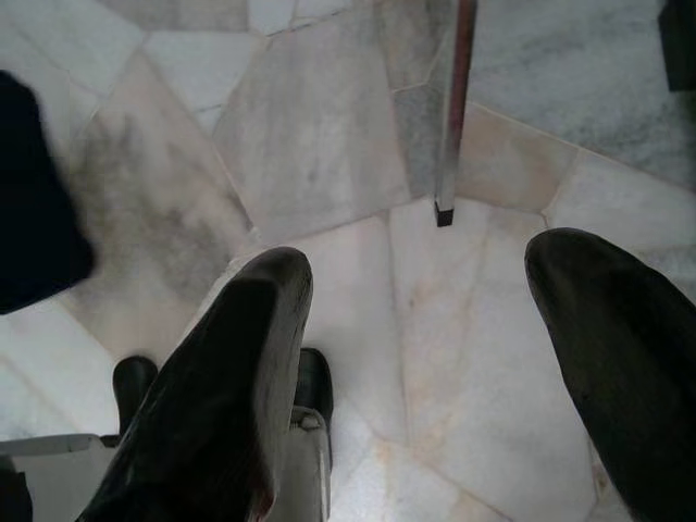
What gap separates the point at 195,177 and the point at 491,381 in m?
0.534

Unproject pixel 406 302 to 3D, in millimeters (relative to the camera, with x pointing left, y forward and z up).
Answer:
(-82, 645, -71)

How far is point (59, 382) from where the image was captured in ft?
2.149

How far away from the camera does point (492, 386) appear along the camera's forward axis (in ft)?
2.084

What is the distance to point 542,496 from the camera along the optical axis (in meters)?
0.626

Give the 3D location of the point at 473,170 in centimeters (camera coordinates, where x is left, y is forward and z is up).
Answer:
(-18.4, 65.5, 12.5)

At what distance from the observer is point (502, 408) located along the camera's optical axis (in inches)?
24.91

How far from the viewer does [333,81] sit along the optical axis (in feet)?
2.200

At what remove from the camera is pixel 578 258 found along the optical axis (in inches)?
3.29

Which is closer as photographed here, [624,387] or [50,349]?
[624,387]

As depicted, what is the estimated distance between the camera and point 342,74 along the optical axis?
671 mm

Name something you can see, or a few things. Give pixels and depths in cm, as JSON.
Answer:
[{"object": "marble floor", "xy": [325, 152], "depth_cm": 66.3}]

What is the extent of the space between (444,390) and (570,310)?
59.2cm

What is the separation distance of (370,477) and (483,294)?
312 millimetres

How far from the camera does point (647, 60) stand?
663mm

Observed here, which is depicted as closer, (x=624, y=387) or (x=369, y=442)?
(x=624, y=387)

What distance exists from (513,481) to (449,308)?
26.3cm
